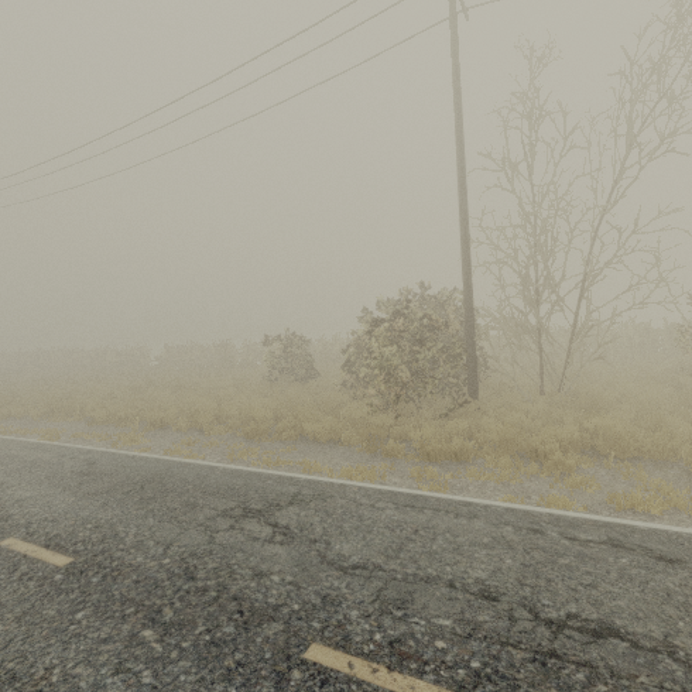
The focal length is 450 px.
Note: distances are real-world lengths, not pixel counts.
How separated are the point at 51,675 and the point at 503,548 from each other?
456cm

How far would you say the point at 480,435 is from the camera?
384 inches

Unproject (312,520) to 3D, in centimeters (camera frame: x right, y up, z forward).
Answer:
(-47, -241, 637)

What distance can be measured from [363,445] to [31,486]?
6.50 meters

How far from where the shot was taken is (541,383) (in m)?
12.7

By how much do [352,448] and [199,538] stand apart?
185 inches

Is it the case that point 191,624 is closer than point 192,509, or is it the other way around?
point 191,624

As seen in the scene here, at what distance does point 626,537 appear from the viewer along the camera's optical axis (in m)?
5.53

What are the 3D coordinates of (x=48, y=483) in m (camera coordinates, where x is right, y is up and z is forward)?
(-5.60, -2.58, 8.49)

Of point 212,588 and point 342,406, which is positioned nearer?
point 212,588

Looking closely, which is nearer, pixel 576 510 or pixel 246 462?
pixel 576 510

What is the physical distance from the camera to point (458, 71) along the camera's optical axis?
486 inches

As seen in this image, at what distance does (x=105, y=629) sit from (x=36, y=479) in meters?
5.81

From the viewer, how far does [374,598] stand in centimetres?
457

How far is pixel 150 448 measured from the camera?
11.0 metres

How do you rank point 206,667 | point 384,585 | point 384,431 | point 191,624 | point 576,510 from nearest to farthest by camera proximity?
point 206,667 < point 191,624 < point 384,585 < point 576,510 < point 384,431

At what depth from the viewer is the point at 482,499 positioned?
691 centimetres

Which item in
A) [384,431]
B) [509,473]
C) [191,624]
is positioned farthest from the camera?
[384,431]

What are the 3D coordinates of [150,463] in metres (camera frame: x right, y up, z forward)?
(-4.11, -2.46, 9.48)

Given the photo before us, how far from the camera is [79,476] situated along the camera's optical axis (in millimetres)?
8825

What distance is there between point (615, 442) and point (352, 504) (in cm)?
521

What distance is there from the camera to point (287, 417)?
1268 centimetres

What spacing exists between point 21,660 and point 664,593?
5.86 metres
